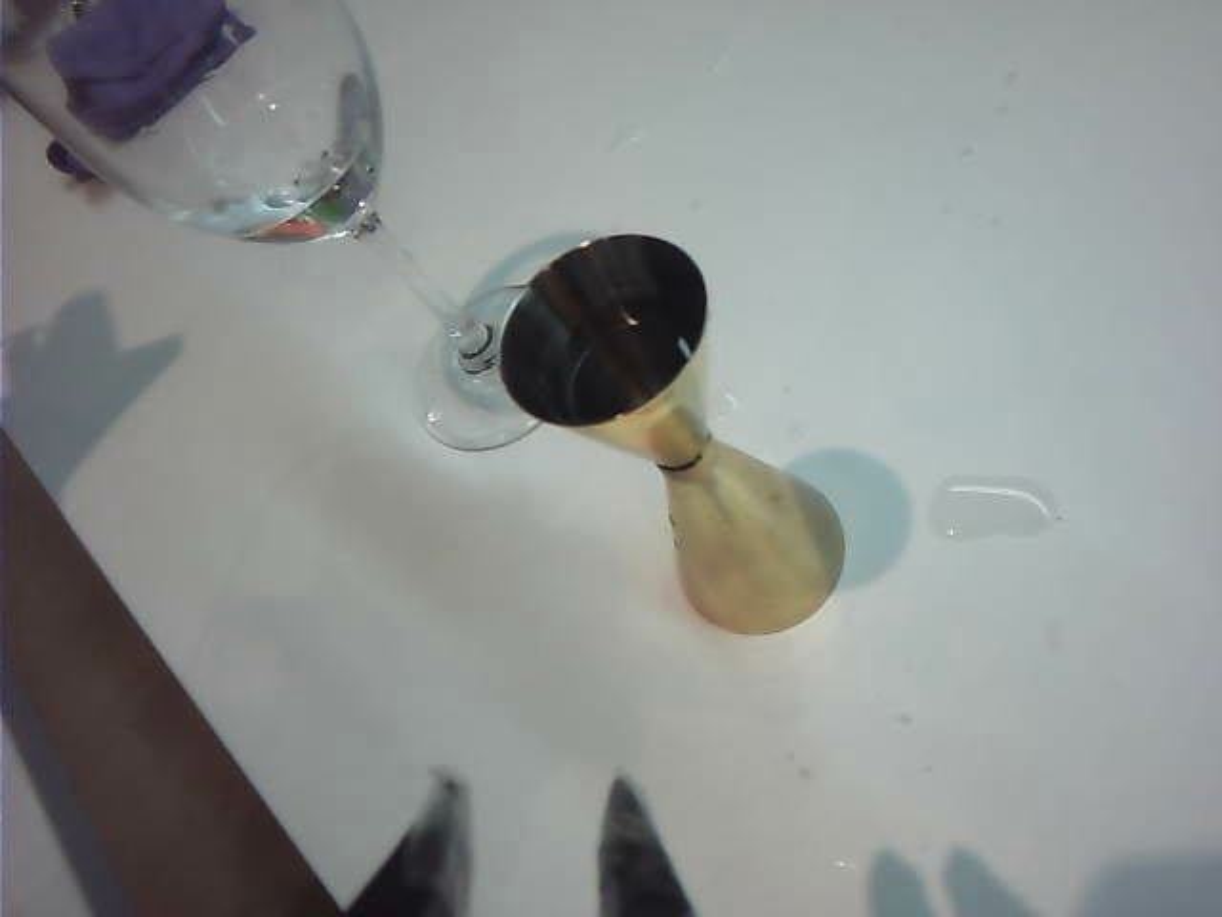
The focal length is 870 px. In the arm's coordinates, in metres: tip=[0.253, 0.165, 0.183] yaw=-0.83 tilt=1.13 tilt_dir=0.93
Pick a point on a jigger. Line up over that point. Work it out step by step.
Jigger: pixel (669, 430)
Spot straight below the gripper: (812, 909)
Error right in the image ~ 0.000 m
Error up in the image ~ 0.076 m
Image right, in the arm's axes = (cos(yaw), sin(yaw)) = (cos(-0.83), sin(-0.83)) = (0.675, -0.738)
Image up, in the arm's axes = (-sin(yaw), cos(yaw)) = (0.738, 0.675)
Move = error right * image right + error up * image up = 0.000 * (0.675, -0.738) + 0.076 * (0.738, 0.675) = (0.056, 0.051) m
Goal = tip + move = (0.253, 0.165) + (0.056, 0.051) = (0.309, 0.216) m
Distance to move = sqrt(0.056**2 + 0.051**2) = 0.076 m
Already lined up (within 0.02 m)? 0.076 >= 0.02, so no
